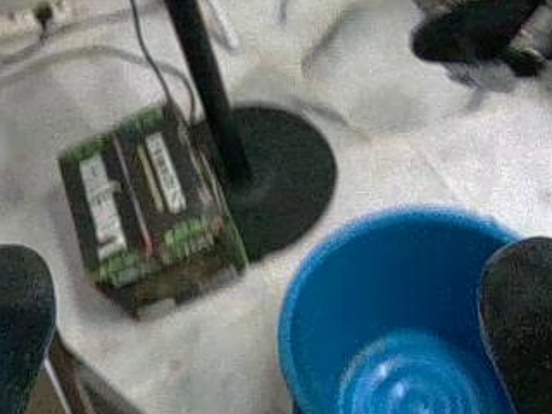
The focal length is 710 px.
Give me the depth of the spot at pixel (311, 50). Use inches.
47.5in
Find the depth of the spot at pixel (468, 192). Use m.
1.016m
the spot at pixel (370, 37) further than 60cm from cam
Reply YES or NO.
YES
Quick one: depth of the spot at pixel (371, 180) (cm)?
104.5cm
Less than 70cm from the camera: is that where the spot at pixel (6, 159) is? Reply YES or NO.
NO
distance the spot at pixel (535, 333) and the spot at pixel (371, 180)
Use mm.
962mm
